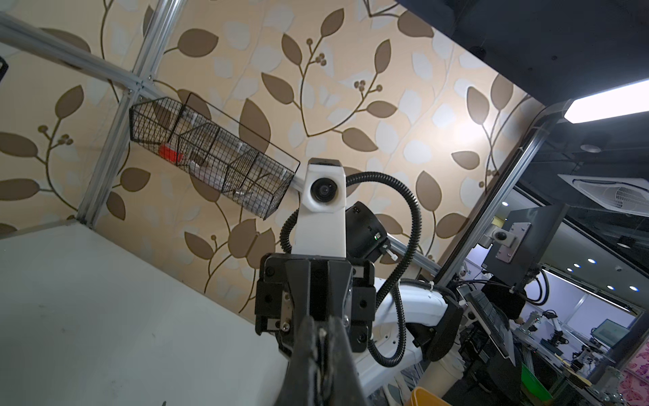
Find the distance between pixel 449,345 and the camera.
Its depth is about 0.430 m.
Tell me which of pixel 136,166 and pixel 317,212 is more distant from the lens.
Pixel 136,166 is the more distant one.
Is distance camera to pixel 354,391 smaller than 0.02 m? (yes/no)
no
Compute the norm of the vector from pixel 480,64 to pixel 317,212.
That's roughly 0.721 m.
